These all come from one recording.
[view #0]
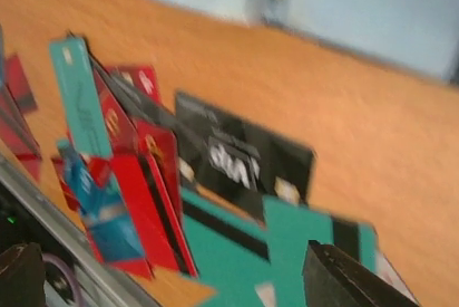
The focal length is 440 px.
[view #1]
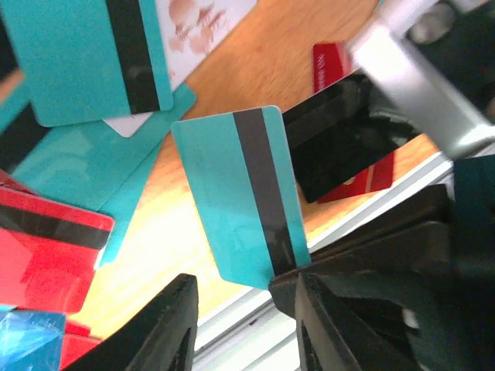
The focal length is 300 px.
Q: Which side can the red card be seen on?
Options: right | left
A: left
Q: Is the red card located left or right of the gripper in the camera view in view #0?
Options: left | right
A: left
